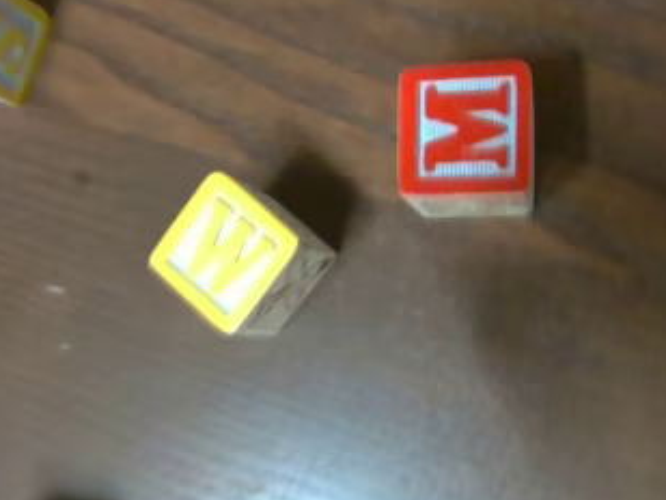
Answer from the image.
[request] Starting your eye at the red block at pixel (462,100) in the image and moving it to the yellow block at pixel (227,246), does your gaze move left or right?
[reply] Left.
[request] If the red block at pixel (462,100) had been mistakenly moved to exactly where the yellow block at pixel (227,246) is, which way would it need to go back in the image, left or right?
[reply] Right.
